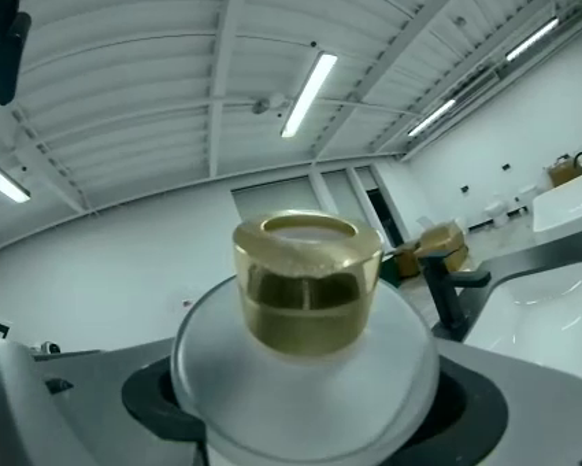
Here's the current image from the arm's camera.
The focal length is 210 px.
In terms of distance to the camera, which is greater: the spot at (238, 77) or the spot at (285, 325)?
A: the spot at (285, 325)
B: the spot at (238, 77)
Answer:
B
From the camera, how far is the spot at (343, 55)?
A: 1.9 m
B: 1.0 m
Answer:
A
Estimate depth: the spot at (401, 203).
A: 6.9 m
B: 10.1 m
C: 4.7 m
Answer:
C
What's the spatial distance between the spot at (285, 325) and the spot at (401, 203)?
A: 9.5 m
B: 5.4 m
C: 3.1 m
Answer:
B
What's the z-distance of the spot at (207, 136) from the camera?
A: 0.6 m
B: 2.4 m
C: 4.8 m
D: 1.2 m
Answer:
B
